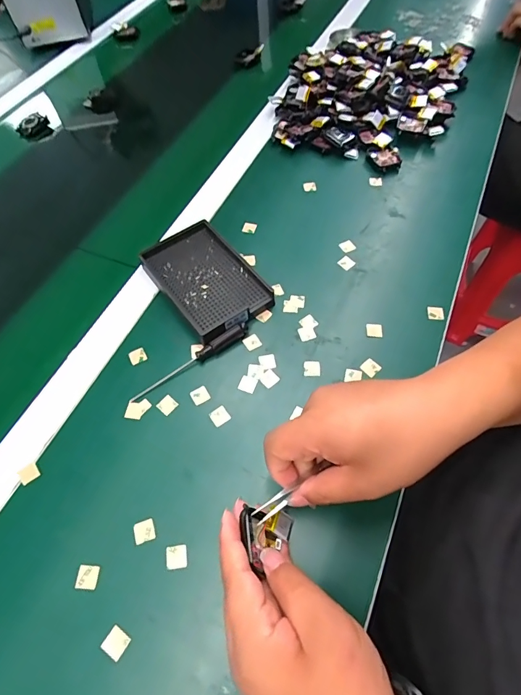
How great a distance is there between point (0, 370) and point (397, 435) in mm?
820

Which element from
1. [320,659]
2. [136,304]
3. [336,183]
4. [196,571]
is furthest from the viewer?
[336,183]

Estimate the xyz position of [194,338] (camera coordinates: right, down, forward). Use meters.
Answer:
(-0.068, -0.009, 0.409)

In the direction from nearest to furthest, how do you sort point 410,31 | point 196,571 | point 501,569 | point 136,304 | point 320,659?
point 320,659 → point 501,569 → point 196,571 → point 136,304 → point 410,31

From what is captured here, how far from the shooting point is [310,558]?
31.4 centimetres

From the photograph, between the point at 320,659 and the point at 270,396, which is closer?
the point at 320,659

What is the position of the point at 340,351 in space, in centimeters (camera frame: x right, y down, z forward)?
(7.9, 0.4, 39.5)

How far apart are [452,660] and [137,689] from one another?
21.2 cm

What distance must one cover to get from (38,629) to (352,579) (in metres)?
0.234

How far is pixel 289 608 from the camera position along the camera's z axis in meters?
0.233

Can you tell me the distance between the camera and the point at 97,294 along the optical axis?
0.883m

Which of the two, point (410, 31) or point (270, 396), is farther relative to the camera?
point (410, 31)

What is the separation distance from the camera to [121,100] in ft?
4.251

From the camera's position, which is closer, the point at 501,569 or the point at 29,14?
the point at 501,569

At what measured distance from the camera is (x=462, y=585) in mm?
275

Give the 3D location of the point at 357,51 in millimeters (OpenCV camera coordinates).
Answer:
(147, -448, 603)

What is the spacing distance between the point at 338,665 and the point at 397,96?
2.134 ft

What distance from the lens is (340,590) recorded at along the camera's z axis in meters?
0.299

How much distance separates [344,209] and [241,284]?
0.177m

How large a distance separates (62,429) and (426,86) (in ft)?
2.147

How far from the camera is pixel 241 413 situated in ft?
1.203

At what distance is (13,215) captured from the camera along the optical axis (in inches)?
48.92

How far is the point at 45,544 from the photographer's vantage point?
32.0 cm
